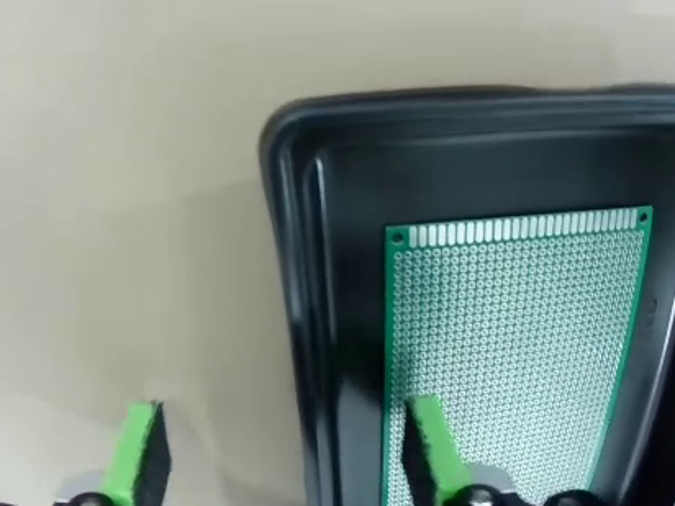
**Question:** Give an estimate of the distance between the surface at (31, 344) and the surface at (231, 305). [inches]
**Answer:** 2.3 in.

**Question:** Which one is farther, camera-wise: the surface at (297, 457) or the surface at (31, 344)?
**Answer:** The surface at (297, 457).

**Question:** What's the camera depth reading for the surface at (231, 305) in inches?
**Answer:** 5.9 in.

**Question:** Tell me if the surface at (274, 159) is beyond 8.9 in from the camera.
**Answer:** No.

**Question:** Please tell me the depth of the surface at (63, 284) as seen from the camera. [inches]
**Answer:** 5.6 in.

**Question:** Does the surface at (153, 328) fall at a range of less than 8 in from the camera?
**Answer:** Yes.

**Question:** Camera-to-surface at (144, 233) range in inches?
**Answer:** 5.5 in.

